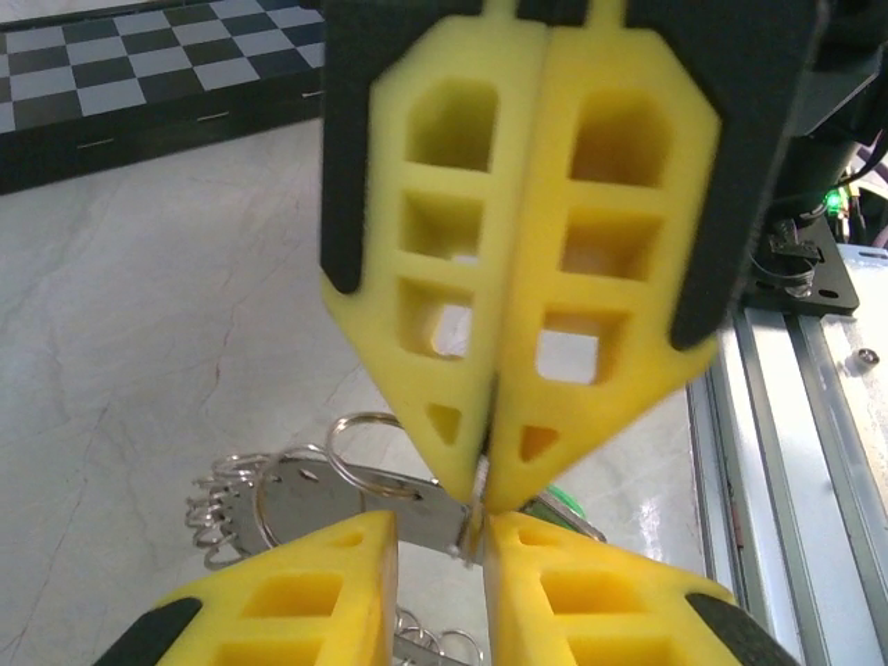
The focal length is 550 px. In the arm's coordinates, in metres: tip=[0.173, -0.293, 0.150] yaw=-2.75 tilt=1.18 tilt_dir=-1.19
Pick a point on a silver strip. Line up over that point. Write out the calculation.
Silver strip: at (837, 637)
Going straight down, the gripper lands at: (440, 541)
Gap right in the picture ≈ 0.151 m
Gap up in the picture ≈ 0.013 m (measured parallel to the ground, though from here the point appears below the landing spot)
Picture right, in the arm's axes = (cos(yaw), sin(yaw)) = (cos(-2.75), sin(-2.75)) = (-0.924, -0.382)
Picture up, in the arm's axes = (-sin(yaw), cos(yaw)) = (0.382, -0.924)
Move = gap right × picture right + gap up × picture up = 0.151 × (-0.924, -0.382) + 0.013 × (0.382, -0.924) = (-0.135, -0.070) m
New position = tip + move = (0.173, -0.293) + (-0.135, -0.070) = (0.038, -0.363) m
Distance to move = √((-0.135)² + (-0.070)²) = 0.152 m
Lined up to begin with (within 0.02 m)? 0.152 ≥ 0.02, so no
